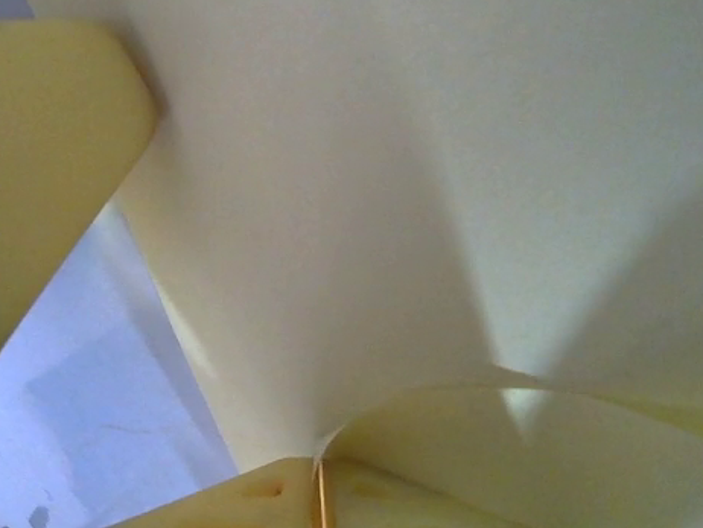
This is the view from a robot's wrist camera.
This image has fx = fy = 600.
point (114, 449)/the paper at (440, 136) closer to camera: the paper at (440, 136)
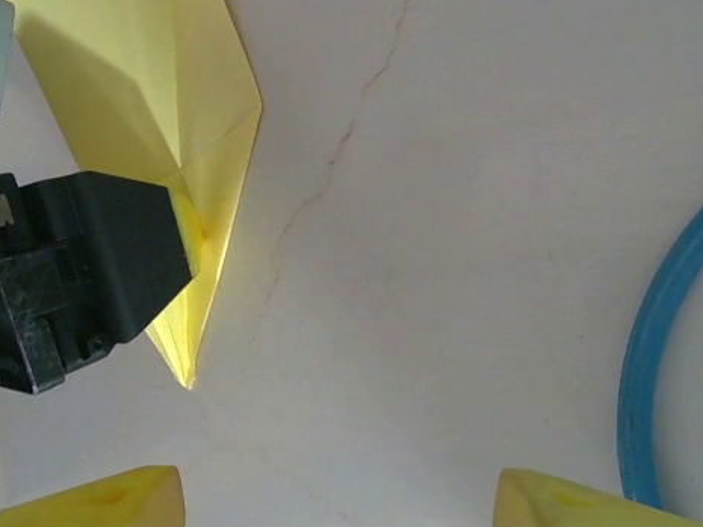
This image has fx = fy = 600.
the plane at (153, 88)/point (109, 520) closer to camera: point (109, 520)
